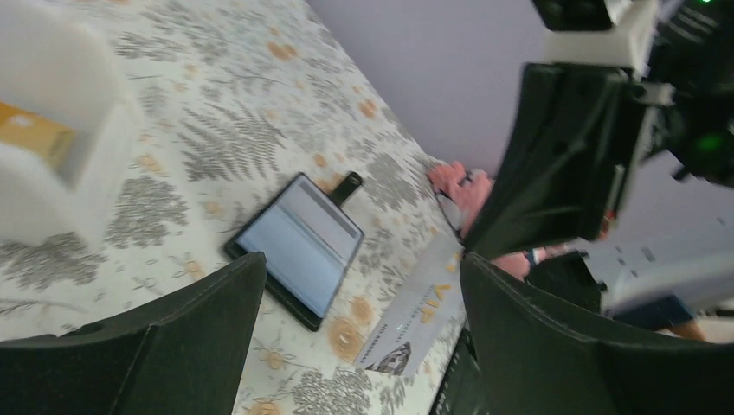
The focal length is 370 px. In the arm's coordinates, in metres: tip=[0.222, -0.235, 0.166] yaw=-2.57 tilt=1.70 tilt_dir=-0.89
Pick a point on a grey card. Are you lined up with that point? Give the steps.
Grey card: pixel (427, 303)
Spot straight below the gripper: (194, 388)
Offset right in the picture ≈ 0.069 m
Offset up in the picture ≈ 0.024 m
Picture right, in the arm's axes = (cos(yaw), sin(yaw)) = (cos(-2.57), sin(-2.57)) = (-0.841, -0.541)
Picture up, in the arm's axes = (-sin(yaw), cos(yaw)) = (0.541, -0.841)
Move = offset right × picture right + offset up × picture up = 0.069 × (-0.841, -0.541) + 0.024 × (0.541, -0.841) = (-0.045, -0.058) m
Goal = tip + move = (0.222, -0.235) + (-0.045, -0.058) = (0.177, -0.293) m
Distance to move = √((-0.045)² + (-0.058)²) = 0.073 m
Lined up (within 0.02 m)? 0.073 ≥ 0.02, so no
